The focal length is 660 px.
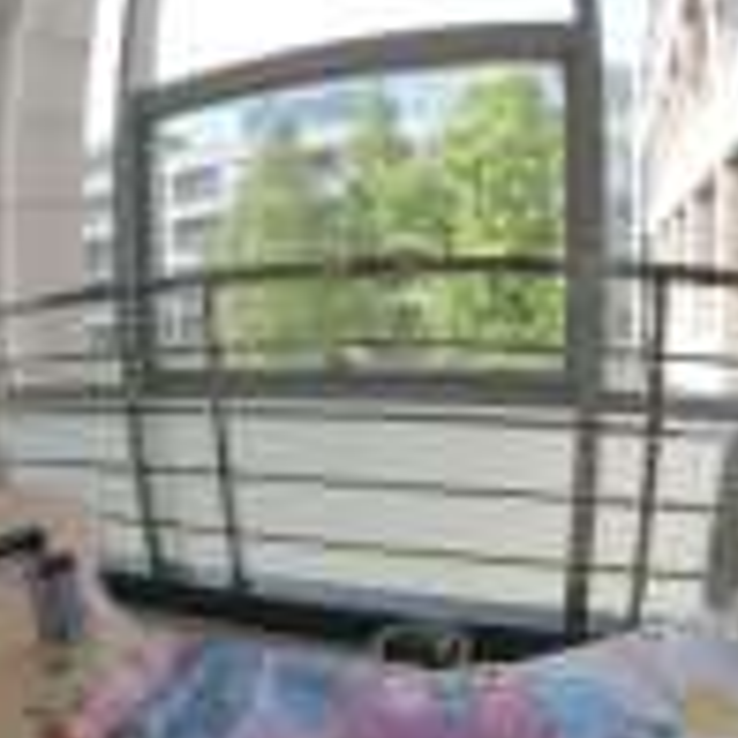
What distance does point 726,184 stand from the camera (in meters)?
1.694

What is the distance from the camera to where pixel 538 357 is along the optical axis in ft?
5.888

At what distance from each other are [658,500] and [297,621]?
117.7 cm

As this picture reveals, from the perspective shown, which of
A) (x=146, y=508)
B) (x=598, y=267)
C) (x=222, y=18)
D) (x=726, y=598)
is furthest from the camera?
(x=146, y=508)

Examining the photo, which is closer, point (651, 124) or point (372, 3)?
point (651, 124)

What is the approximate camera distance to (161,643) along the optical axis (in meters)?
0.633

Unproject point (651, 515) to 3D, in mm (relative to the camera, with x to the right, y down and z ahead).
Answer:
(752, 371, 1614)

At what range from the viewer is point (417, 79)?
1.834 metres

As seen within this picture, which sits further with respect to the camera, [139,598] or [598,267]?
[139,598]

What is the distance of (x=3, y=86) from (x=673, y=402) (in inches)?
120.94

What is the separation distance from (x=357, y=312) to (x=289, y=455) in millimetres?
494

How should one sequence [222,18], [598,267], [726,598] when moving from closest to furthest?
[726,598], [598,267], [222,18]

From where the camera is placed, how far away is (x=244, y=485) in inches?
83.44

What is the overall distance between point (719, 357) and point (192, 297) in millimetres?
1603

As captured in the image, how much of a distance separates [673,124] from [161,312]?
175.6 cm

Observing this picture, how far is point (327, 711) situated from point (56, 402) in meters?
2.297

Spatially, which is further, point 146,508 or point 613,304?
point 146,508

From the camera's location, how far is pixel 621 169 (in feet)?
5.488

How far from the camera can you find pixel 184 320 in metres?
2.167

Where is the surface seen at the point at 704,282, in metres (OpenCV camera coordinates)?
(0.833, -0.257, 1.523)

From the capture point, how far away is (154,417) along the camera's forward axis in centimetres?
226.5

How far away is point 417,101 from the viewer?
1843mm

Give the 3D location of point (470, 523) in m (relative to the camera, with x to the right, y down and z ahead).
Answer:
(0.295, 0.445, 1.872)
